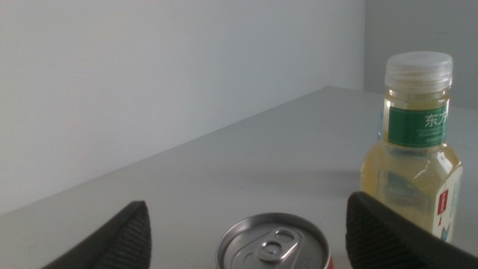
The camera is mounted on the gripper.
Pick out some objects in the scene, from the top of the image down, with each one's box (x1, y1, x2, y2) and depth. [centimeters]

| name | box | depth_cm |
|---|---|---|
| clear plastic tea bottle | [361, 52, 462, 242] | 23.9 |
| red soda can | [216, 213, 333, 269] | 16.8 |

